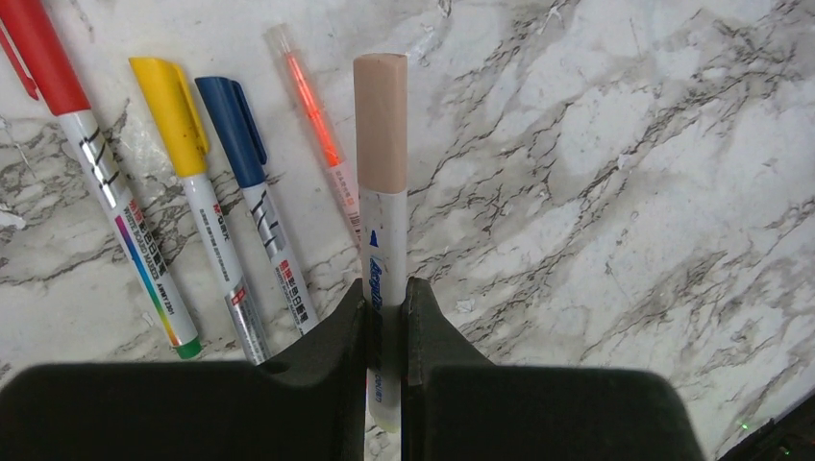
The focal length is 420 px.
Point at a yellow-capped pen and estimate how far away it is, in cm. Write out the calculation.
Position in the image: (160, 74)
Edges: (155, 120), (193, 104)
Span in the image = √((193 - 155)² + (120 - 104)²) = 41 px
Actual span ≈ 1.4 cm
Depth = focal length · actual span / span in the image = 420 · 1.4 / 41 = 14.3 cm
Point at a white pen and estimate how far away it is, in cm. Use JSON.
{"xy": [381, 69], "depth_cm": 8.9}
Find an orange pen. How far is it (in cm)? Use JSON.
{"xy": [289, 64], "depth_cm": 16.3}
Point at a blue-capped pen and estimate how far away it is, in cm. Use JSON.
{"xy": [222, 91], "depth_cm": 14.9}
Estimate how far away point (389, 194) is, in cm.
10.0
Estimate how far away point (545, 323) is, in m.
0.249
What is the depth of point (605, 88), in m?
0.220
